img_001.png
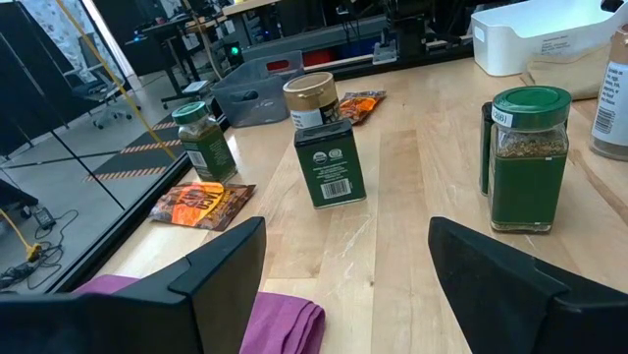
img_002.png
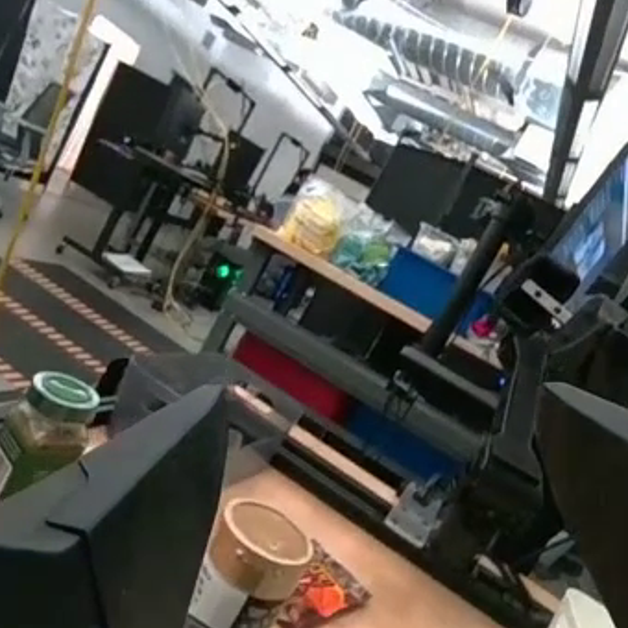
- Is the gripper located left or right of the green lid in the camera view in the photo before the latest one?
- left
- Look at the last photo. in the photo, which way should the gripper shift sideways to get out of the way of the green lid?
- right
